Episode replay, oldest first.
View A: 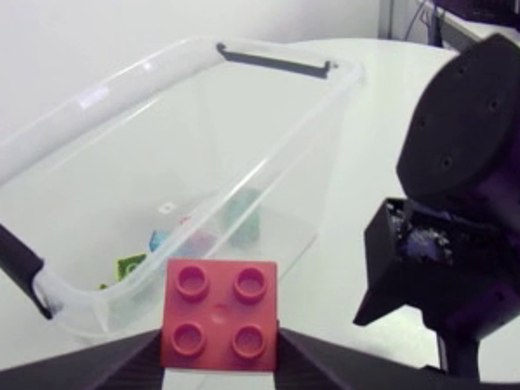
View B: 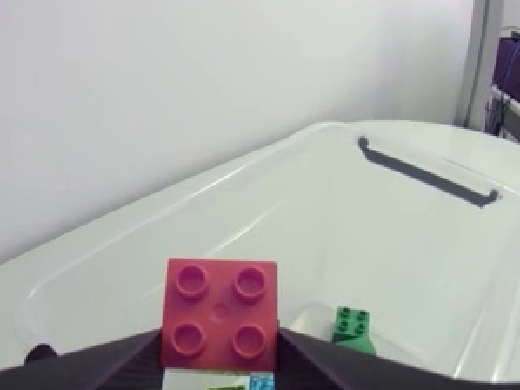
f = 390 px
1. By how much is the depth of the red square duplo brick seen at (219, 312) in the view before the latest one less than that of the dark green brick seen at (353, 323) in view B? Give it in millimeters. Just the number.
231
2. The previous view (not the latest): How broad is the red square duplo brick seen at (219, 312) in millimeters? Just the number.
30
